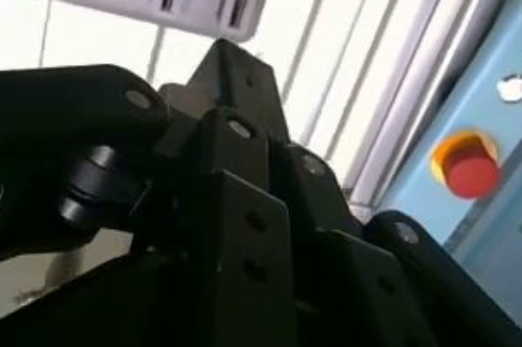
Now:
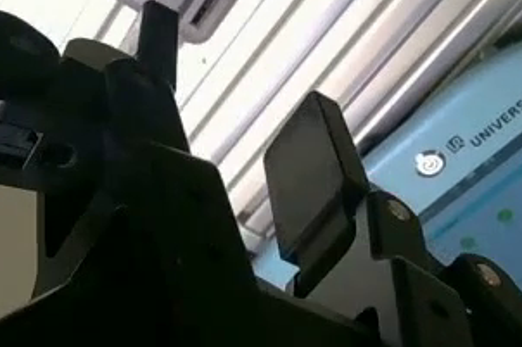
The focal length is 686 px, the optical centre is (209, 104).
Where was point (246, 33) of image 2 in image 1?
[290, 16]
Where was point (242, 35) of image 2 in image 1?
[287, 19]
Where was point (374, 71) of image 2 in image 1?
[429, 13]
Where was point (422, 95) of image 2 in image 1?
[488, 22]
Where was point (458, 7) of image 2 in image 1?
out of view
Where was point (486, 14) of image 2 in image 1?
out of view
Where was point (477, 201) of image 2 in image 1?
out of view
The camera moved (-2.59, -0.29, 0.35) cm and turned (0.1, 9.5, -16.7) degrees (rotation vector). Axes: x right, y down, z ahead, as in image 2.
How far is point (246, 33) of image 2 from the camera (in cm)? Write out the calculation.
In image 1: (290, 16)
Lens distortion: small
With the camera's turn undone = (290, 16) rotated by (-0.1, -9.5, 16.7) degrees = (199, 28)
Parallax in x = 199 − 246 = -47 px
Pixels from centre = 199 − 209 = -10 px
Depth = (focal length × move right − pixels from centre × move ahead) ÷ parallax = (686 × (-2.59) − (-10) × 0.35) ÷ (-47) = (-1776.74 − (-3.5)) ÷ (-47) = -1773.24 ÷ (-47) = 37.7 cm
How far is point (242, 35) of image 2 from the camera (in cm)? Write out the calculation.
In image 1: (287, 19)
Lens distortion: small
With the camera's turn undone = (287, 19) rotated by (-0.1, -9.5, 16.7) degrees = (195, 30)
Parallax in x = 195 − 242 = -47 px
Pixels from centre = 195 − 209 = -14 px
Depth = (focal length × move right − pixels from centre × move ahead) ÷ parallax = (686 × (-2.59) − (-14) × 0.35) ÷ (-47) = (-1776.74 − (-4.9)) ÷ (-47) = -1771.84 ÷ (-47) = 37.7 cm
